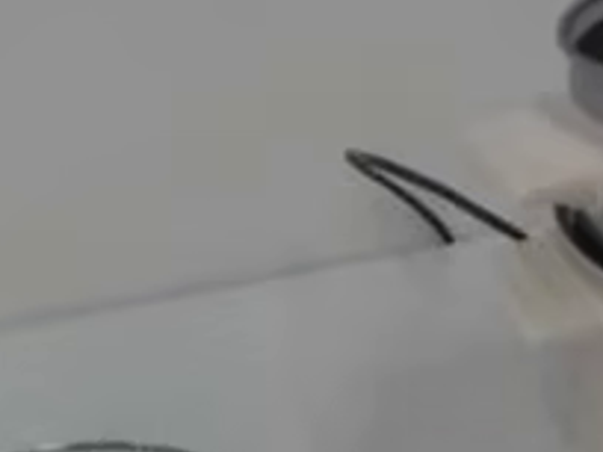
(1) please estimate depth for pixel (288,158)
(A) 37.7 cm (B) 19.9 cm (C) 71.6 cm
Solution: C
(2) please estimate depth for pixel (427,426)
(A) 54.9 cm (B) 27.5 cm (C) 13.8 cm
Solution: A
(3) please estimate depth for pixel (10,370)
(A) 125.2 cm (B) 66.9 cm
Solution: B
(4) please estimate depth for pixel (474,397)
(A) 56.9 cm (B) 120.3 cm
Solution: A
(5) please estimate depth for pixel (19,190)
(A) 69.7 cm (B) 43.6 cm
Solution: A
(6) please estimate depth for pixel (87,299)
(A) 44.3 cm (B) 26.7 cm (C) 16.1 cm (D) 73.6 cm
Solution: D
